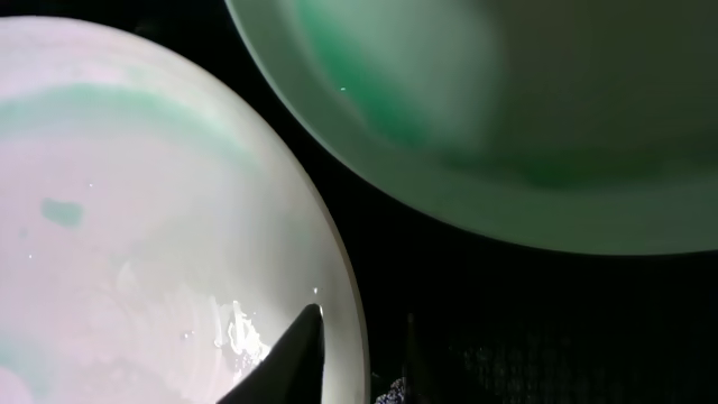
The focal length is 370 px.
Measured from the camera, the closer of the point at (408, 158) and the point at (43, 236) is the point at (408, 158).
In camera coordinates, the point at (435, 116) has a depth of 10 centimetres.
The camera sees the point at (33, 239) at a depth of 12 centimetres.
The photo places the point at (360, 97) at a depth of 10 centimetres.
